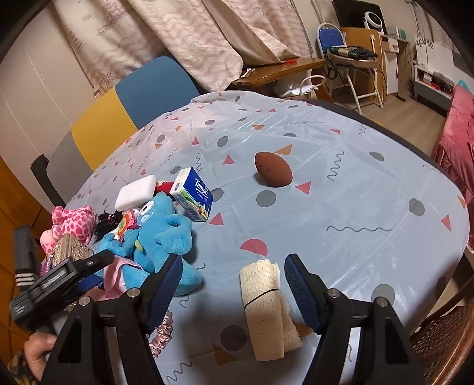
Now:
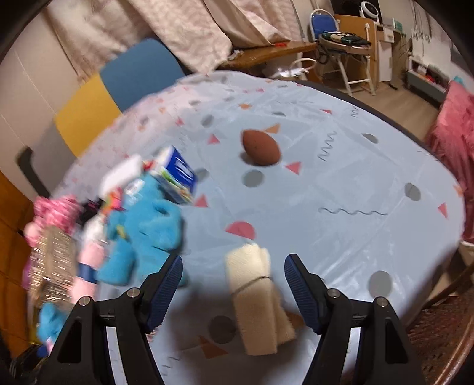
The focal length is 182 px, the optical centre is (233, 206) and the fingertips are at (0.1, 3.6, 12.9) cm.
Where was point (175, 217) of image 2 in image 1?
[187, 228]
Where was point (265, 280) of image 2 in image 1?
[275, 293]
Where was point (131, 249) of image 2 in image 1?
[147, 260]
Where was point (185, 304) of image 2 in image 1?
[198, 313]
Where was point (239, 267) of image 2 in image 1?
[251, 280]
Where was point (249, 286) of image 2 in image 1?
[260, 298]
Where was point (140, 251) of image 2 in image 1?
[155, 260]
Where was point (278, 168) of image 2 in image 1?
[289, 189]
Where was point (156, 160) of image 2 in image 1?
[175, 180]
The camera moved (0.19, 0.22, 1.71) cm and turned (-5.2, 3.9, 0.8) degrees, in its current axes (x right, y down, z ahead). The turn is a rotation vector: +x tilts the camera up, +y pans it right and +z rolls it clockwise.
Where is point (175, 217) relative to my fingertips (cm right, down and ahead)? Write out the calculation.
Match in image 1: (187, 228)
Lens distortion: small
With the camera's turn undone = (187, 228) rotated by (5.2, -3.9, -0.8) degrees = (174, 212)
Shift in y = 212 - 217 = -5 px, too small to triangulate
Depth by eye ≈ 20.9 cm
Right of the camera ≈ -6.9 cm
Down from the camera ≈ 1.3 cm
From the fingertips = (right, down, depth) - fingertips = (-6.9, 1.3, 20.9) - (0.1, 3.6, 12.9) = (-7.0, -2.3, 8.0) cm
Between the fingers? no
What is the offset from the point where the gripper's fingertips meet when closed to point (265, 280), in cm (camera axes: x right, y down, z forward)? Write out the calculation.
Match in image 1: (275, 293)
Lens distortion: too large to triangulate
Depth by eye ≈ 14.4 cm
Right of the camera ≈ 2.8 cm
Down from the camera ≈ 6.3 cm
From the fingertips = (right, down, depth) - fingertips = (2.8, 6.3, 14.4) - (0.1, 3.6, 12.9) = (2.7, 2.7, 1.5) cm
Between the fingers? no
